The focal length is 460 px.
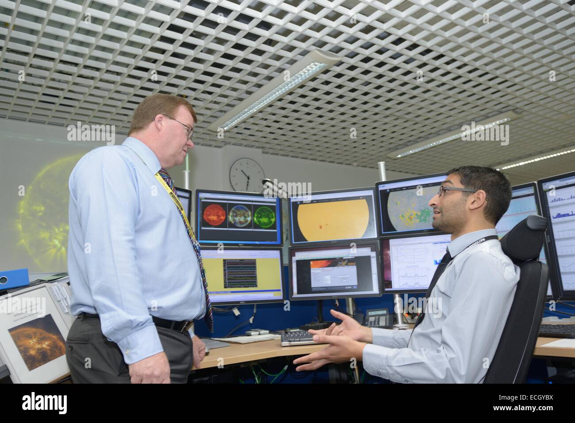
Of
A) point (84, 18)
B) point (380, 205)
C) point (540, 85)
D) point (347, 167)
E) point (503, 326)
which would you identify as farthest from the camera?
point (347, 167)

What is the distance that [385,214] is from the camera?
8.44 feet

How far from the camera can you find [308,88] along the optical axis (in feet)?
15.8

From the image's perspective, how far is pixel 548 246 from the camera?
6.72 feet

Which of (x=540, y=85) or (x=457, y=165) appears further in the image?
(x=457, y=165)

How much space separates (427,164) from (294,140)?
2.99 meters

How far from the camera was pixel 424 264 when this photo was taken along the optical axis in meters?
2.44

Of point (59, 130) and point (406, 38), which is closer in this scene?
point (406, 38)

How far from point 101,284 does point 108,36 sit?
330 centimetres

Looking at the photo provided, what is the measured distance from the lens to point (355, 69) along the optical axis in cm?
455

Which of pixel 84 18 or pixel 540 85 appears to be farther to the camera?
pixel 540 85

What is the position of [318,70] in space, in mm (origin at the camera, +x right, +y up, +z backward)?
(287, 1312, -4270)

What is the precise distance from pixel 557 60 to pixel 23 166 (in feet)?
18.7

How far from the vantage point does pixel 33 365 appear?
4.69ft

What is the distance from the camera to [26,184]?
493 cm

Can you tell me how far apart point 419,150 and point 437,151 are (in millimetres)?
462

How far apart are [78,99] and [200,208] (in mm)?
3060

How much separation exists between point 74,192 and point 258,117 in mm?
4315

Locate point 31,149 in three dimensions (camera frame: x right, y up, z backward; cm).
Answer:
(-284, 69, -507)

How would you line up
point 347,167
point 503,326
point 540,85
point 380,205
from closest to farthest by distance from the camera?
point 503,326, point 380,205, point 540,85, point 347,167

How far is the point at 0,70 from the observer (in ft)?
13.5

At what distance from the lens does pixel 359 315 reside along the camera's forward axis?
100 inches

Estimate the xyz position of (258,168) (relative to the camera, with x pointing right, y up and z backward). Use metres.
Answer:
(-0.42, 0.63, -6.75)
